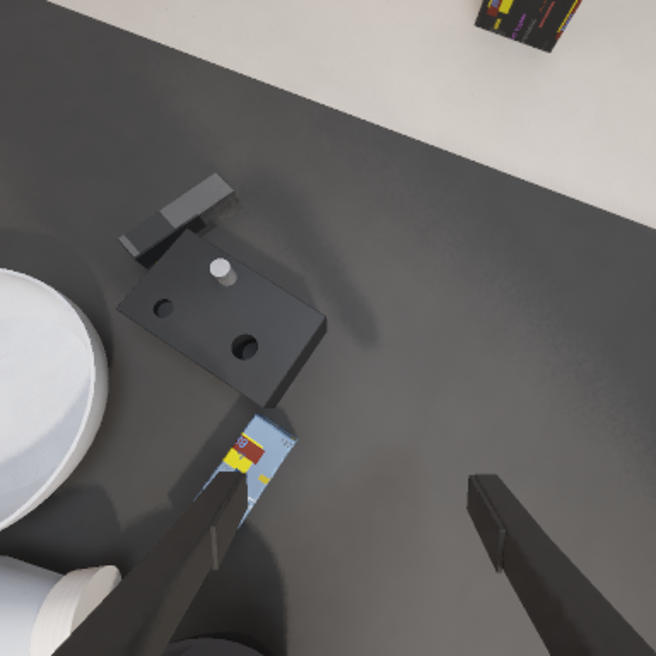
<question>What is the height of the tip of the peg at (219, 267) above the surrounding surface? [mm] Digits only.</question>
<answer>12</answer>
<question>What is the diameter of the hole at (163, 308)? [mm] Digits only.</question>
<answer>9</answer>
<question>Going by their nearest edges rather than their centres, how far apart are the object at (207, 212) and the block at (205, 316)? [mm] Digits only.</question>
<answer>12</answer>
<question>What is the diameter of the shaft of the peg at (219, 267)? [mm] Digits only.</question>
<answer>9</answer>
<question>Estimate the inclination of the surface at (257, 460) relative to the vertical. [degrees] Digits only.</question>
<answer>90</answer>
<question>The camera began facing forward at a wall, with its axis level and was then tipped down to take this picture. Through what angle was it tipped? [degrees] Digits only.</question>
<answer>76</answer>
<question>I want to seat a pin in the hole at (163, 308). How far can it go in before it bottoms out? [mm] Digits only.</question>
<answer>4</answer>
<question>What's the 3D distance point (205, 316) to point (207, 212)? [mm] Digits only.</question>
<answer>69</answer>
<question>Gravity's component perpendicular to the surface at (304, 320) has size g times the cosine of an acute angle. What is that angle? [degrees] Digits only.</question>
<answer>0</answer>
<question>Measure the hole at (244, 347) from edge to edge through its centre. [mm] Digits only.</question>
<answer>13</answer>
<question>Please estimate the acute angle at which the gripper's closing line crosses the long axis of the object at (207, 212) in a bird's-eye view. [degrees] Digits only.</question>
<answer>44</answer>
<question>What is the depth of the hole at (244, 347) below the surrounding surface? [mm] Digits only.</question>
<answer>20</answer>
